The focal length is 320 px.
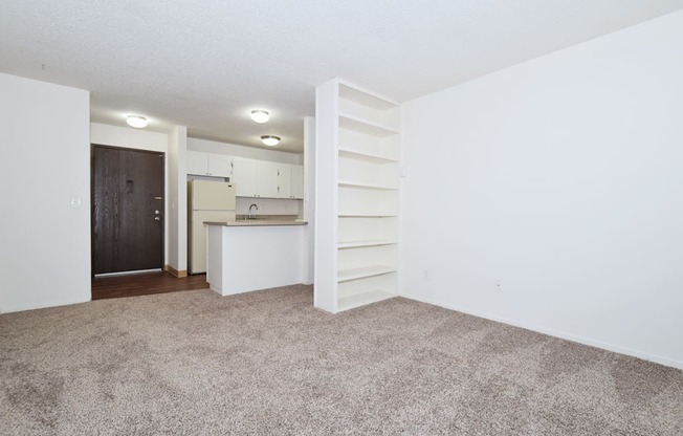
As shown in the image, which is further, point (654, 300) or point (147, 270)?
point (147, 270)

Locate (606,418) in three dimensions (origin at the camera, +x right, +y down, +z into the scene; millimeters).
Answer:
(1403, 1064, 1709)

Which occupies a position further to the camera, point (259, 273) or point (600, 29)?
point (259, 273)

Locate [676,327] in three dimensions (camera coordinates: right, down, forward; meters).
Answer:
(2.40, 0.79, 2.31)

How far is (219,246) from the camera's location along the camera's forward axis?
4328 mm

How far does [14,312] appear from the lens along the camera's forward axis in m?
3.42

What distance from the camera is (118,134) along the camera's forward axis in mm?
5516

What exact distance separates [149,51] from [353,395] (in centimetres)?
328

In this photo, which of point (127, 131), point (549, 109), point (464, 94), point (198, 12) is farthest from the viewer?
point (127, 131)

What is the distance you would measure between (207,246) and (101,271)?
2.29m

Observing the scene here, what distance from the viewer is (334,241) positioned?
11.4ft

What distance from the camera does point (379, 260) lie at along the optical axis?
14.8 ft

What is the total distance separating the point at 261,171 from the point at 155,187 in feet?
6.51

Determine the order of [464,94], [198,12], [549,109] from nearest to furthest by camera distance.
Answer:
[198,12]
[549,109]
[464,94]

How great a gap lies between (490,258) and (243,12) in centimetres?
312

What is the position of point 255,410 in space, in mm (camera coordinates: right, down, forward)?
(-464, 1033, 1731)

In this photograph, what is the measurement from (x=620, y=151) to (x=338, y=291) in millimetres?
3060

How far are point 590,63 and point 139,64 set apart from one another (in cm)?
409

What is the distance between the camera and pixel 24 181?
138 inches

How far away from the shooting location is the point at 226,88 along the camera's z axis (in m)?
3.79

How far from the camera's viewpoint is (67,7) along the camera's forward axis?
90.2 inches

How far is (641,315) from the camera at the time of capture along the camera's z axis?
8.04 ft
